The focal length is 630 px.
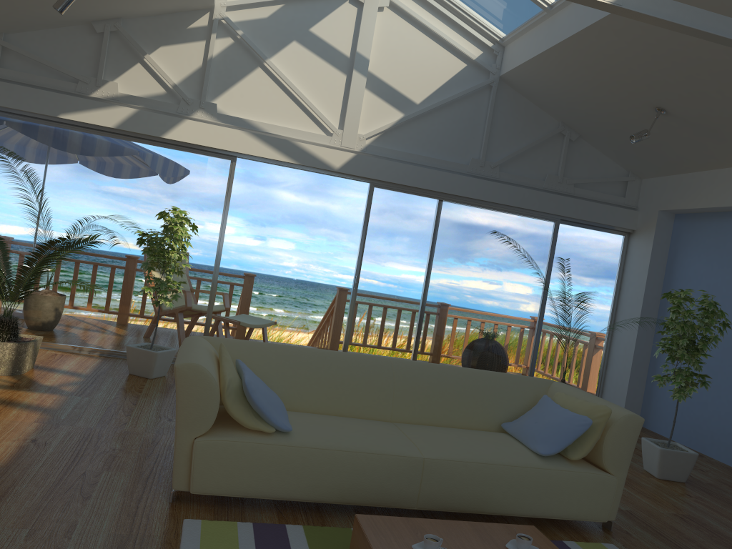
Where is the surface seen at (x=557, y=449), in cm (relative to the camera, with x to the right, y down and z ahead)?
(99, 91, 328)

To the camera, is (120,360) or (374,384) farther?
(120,360)

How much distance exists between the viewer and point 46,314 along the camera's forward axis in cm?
558

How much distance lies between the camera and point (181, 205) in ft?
19.0

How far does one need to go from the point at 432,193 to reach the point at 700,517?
11.7 ft

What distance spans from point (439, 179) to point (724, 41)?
154 inches

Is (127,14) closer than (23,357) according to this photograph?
No

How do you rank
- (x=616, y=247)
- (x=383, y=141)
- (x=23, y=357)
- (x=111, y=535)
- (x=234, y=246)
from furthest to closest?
1. (x=234, y=246)
2. (x=616, y=247)
3. (x=383, y=141)
4. (x=23, y=357)
5. (x=111, y=535)

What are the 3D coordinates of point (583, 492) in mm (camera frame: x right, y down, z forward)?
(1117, 1117, 3254)

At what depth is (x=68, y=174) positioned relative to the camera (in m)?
5.55

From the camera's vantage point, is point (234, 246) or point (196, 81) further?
point (234, 246)

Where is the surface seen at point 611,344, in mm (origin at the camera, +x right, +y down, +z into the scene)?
(2651, 760, 6844)

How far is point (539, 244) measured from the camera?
6564mm

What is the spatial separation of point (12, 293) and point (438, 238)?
3.74 metres

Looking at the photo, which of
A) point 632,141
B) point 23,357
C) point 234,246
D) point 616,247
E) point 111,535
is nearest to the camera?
point 111,535

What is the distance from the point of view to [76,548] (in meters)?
2.34

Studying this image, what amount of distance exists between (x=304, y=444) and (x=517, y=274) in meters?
4.12

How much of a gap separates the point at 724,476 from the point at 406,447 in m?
3.30

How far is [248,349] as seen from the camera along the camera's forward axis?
358 cm

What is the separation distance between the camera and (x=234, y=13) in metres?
5.77

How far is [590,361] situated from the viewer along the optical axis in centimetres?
684

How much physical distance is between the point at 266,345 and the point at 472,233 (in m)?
3.30

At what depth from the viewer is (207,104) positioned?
571 cm
